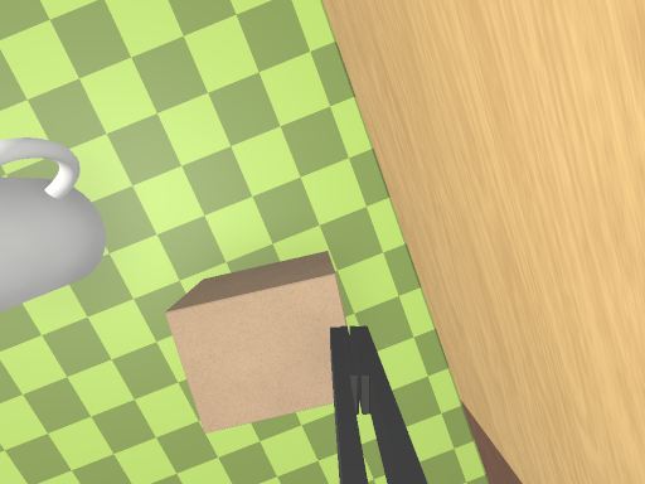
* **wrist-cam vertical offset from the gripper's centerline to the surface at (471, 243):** Up by 11 mm.
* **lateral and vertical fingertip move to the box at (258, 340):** Left by 46 mm and down by 25 mm.
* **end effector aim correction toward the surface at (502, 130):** Right by 110 mm and up by 100 mm.
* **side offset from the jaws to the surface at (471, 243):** Right by 142 mm.
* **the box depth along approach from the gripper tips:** 52 mm.
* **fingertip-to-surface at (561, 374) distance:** 230 mm.
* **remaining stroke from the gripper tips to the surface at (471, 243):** 191 mm.
